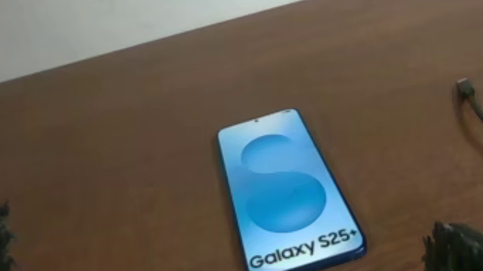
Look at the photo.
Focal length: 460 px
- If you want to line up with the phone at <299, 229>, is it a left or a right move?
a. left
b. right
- b
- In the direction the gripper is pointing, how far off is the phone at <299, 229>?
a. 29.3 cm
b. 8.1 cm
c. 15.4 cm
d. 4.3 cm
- c
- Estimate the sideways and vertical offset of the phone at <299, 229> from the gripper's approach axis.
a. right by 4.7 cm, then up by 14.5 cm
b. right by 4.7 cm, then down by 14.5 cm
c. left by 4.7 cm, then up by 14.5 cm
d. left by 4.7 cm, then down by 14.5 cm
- b
